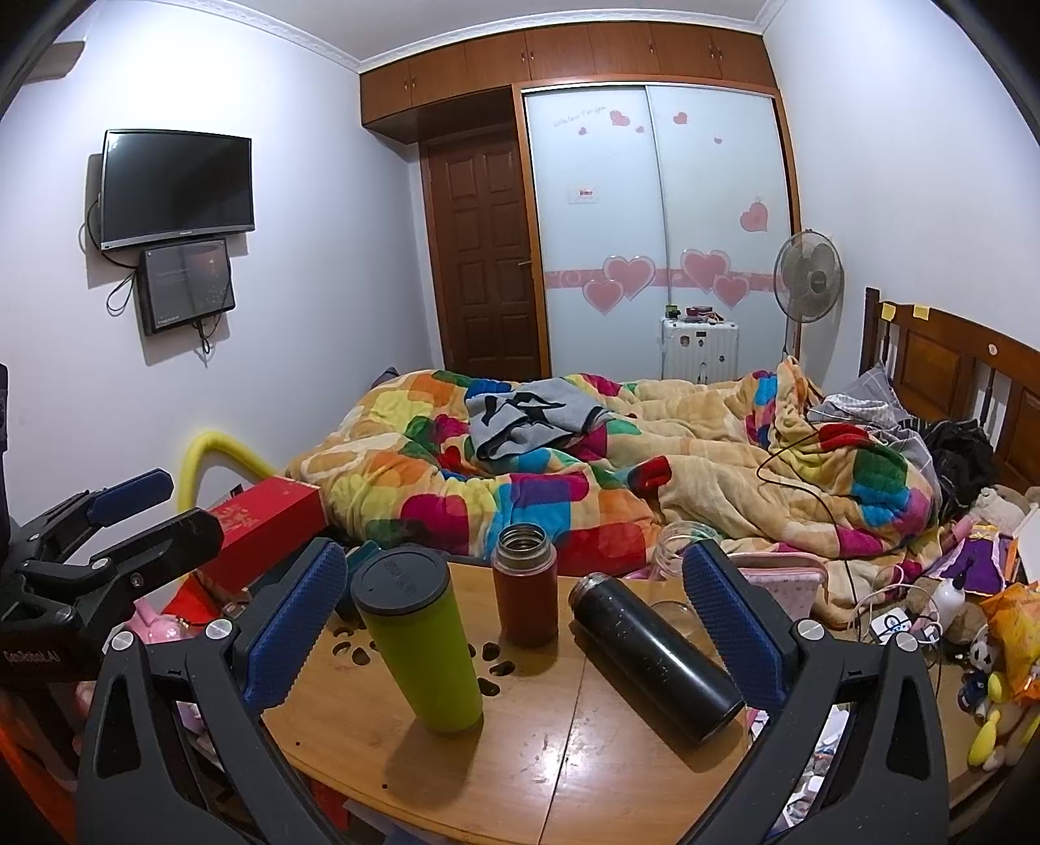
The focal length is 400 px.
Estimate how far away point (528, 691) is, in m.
0.323
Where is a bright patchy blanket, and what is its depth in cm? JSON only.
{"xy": [608, 476], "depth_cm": 73.8}
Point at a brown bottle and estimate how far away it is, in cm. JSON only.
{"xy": [525, 556], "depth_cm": 33.8}
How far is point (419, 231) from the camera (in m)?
2.792
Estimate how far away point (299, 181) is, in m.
1.530
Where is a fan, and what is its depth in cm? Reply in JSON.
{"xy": [806, 274], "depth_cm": 131.2}
